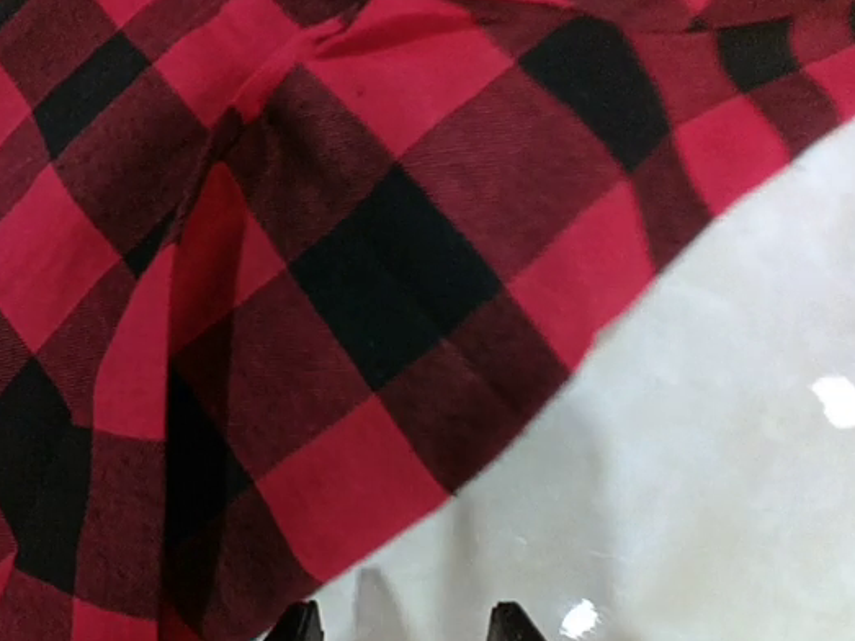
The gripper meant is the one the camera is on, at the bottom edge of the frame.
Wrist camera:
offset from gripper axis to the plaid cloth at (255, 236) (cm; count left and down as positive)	+3.9, -5.3
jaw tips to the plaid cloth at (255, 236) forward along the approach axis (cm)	7.5
